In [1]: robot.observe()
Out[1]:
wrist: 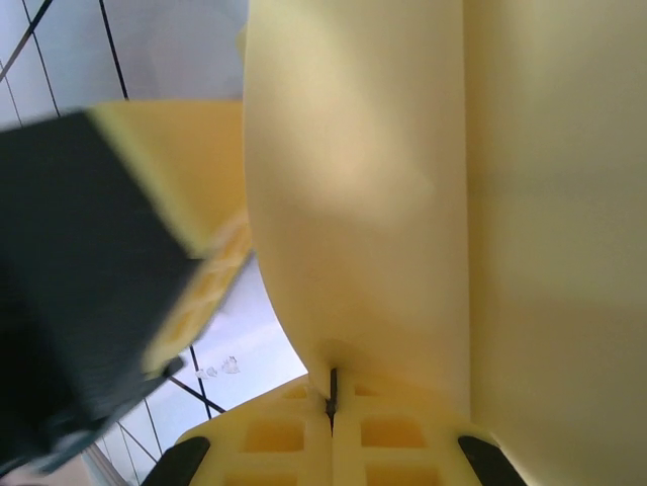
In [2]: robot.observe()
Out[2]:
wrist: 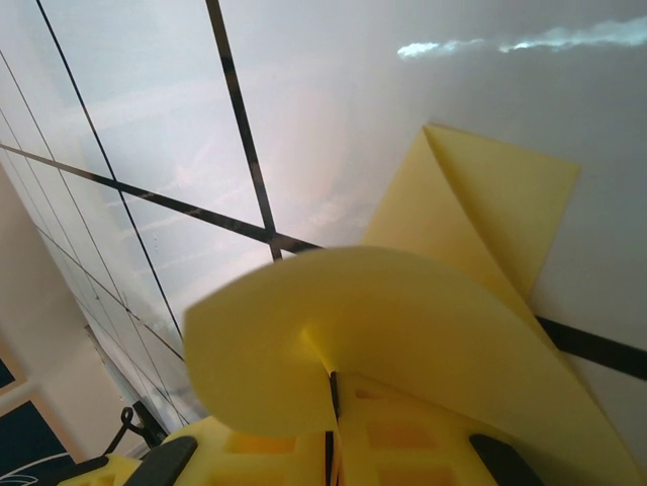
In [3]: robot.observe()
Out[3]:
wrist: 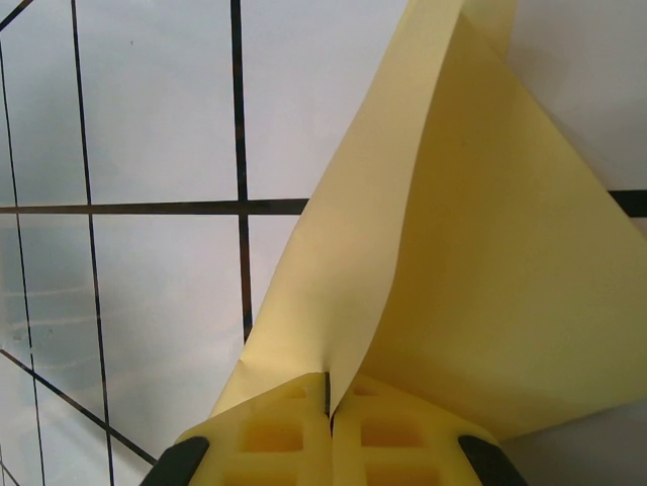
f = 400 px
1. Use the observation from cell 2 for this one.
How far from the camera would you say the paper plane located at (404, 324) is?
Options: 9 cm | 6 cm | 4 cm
6 cm
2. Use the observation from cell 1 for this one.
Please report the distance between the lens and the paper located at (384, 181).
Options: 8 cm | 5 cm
8 cm
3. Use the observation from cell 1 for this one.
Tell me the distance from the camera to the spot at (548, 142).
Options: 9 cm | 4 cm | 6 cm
6 cm
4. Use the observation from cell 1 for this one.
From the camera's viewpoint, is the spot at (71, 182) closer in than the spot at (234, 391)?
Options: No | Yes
Yes
